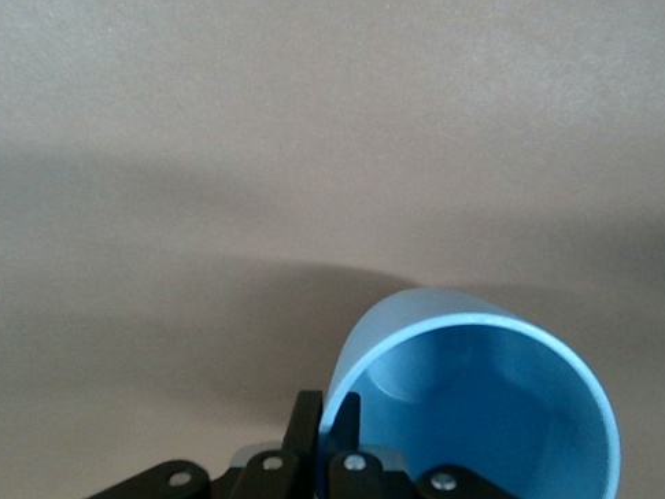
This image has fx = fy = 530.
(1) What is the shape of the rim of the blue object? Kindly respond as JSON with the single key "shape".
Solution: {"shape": "round"}
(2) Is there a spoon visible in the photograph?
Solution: No, there is not.
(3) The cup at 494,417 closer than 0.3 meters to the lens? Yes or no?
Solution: Yes.
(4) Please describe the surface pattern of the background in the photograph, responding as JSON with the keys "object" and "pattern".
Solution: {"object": "background surface", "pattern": "plain, with soft shadows"}
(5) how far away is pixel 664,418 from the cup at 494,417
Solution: 0.111 meters.
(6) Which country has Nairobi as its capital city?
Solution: Kenya
